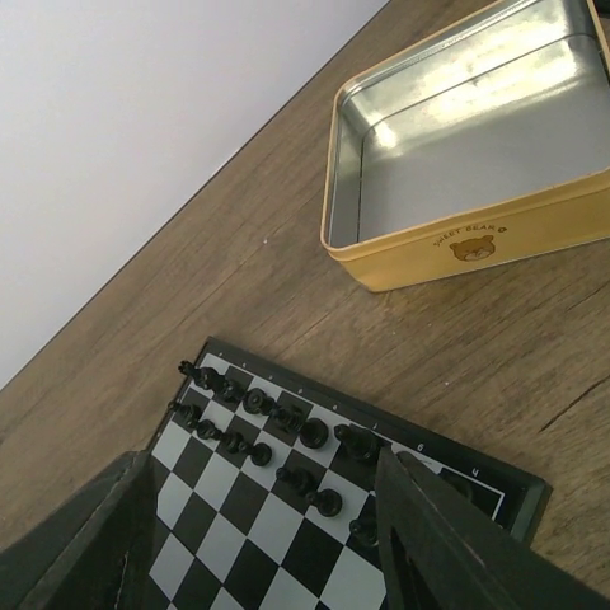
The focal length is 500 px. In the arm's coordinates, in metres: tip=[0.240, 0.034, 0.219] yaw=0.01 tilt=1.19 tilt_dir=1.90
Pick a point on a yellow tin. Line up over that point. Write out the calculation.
Yellow tin: at (486, 149)
Where the gripper would land: (542, 596)
Gap right in the image ≈ 0.052 m (measured in the arm's xy plane; from this camera angle, the point appears left of the landing spot)
Gap up in the image ≈ 0.291 m
Image right, in the arm's axes = (cos(yaw), sin(yaw)) = (cos(0.01), sin(0.01)) = (1.000, 0.010)
Image up, in the arm's axes = (-sin(yaw), cos(yaw)) = (-0.010, 1.000)
Move = gap right * image right + gap up * image up = 0.052 * (1.000, 0.010) + 0.291 * (-0.010, 1.000) = (0.049, 0.292) m
Target = tip + move = (0.240, 0.034) + (0.049, 0.292) = (0.289, 0.326) m
Distance to move = sqrt(0.049^2 + 0.292^2) = 0.296 m
Lined up to begin with (within 0.02 m)? 0.296 >= 0.02, so no
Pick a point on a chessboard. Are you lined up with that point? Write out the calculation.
Chessboard: at (266, 526)
Where the gripper would land: (542, 596)
Gap right in the image ≈ -0.143 m
Gap up in the image ≈ 0.046 m
Image right, in the arm's axes = (cos(yaw), sin(yaw)) = (cos(0.01), sin(0.01)) = (1.000, 0.010)
Image up, in the arm's axes = (-sin(yaw), cos(yaw)) = (-0.010, 1.000)
Move = gap right * image right + gap up * image up = -0.143 * (1.000, 0.010) + 0.046 * (-0.010, 1.000) = (-0.143, 0.045) m
Target = tip + move = (0.240, 0.034) + (-0.143, 0.045) = (0.097, 0.079) m
Distance to move = sqrt((-0.143)^2 + 0.045^2) = 0.150 m
Lined up (within 0.02 m)? 0.150 >= 0.02, so no
